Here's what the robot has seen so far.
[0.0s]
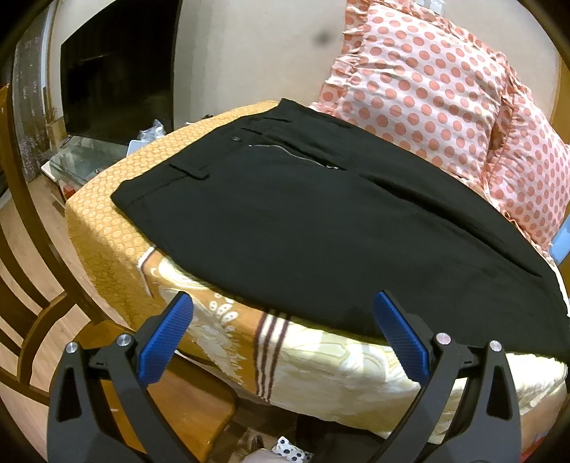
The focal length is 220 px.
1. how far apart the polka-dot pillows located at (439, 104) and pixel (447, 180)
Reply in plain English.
Around 18.6 cm.
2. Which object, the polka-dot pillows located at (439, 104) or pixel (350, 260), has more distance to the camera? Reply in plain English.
The farther one is the polka-dot pillows located at (439, 104).
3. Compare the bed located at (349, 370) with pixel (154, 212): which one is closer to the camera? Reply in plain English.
Pretty sure it's the bed located at (349, 370).
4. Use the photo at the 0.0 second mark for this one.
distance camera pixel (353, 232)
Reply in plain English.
Looks like 16.9 cm.
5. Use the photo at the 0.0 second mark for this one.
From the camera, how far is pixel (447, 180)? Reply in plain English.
The depth is 31.4 cm.
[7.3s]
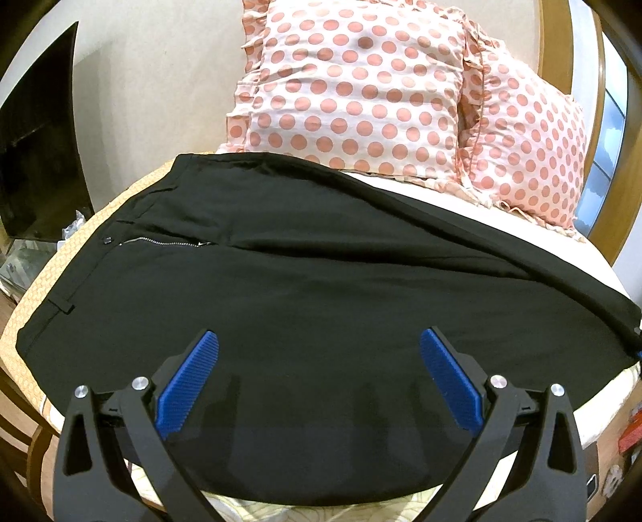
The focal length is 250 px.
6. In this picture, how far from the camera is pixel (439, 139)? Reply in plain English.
The depth is 36.7 cm.
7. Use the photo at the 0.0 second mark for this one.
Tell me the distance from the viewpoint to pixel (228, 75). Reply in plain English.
Estimated at 55.2 cm.
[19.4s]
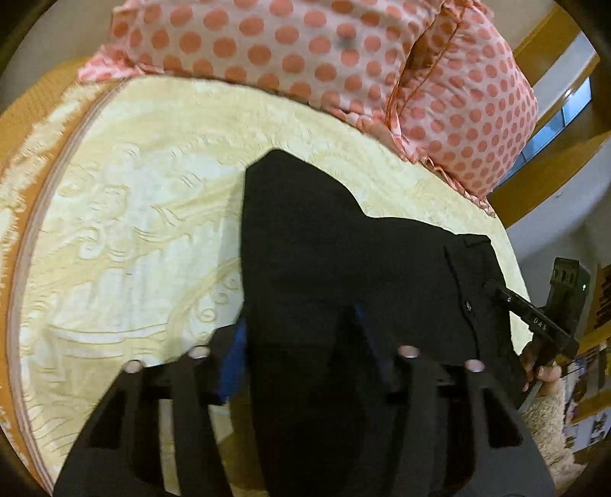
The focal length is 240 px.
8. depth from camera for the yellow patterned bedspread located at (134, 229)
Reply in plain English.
About 10.6 cm.
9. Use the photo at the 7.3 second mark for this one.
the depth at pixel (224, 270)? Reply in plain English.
Around 18.5 cm.
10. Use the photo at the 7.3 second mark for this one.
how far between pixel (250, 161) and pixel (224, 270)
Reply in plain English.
About 24.9 cm apart.
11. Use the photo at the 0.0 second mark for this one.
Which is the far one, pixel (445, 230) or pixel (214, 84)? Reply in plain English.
It's pixel (214, 84).
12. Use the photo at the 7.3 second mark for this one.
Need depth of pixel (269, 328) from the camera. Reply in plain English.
About 14.9 cm.
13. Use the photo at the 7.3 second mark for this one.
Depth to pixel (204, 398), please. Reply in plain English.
I'd estimate 10.7 cm.
